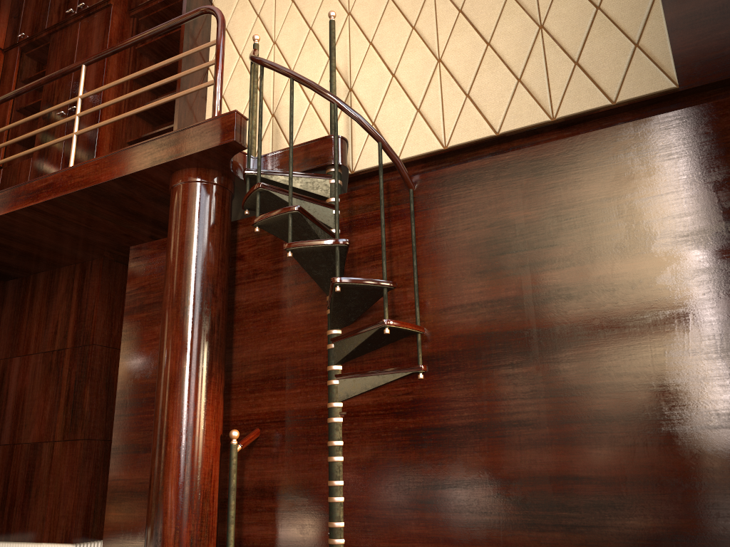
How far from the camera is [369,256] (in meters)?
2.97

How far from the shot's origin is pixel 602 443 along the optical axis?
2.30m

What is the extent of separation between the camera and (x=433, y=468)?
2.57 m

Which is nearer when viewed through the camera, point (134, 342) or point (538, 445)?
point (538, 445)

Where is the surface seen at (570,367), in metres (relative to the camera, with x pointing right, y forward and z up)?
(0.79, 2.42, -0.36)

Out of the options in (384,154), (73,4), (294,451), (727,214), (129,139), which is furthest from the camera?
(73,4)

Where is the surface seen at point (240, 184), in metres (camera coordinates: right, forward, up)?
(-0.66, 3.33, 0.47)

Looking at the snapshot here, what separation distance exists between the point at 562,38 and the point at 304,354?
2.18 meters

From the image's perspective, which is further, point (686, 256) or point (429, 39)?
point (429, 39)

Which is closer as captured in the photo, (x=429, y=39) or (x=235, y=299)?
(x=235, y=299)

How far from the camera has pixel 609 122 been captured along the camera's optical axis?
3281 millimetres

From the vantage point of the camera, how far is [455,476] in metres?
2.52

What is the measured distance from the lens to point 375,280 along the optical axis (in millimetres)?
2617

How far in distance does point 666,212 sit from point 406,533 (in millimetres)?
1620

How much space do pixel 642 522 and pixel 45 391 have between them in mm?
3761

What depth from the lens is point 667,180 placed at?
2433mm

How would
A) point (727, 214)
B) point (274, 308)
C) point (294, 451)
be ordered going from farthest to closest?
point (274, 308), point (294, 451), point (727, 214)

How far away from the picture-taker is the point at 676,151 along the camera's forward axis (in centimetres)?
244

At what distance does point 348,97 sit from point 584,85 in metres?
1.46

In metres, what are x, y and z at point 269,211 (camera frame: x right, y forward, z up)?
(-0.46, 3.07, 0.30)

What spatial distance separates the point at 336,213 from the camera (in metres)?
2.68

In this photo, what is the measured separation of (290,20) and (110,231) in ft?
6.34

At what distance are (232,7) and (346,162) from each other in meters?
2.33
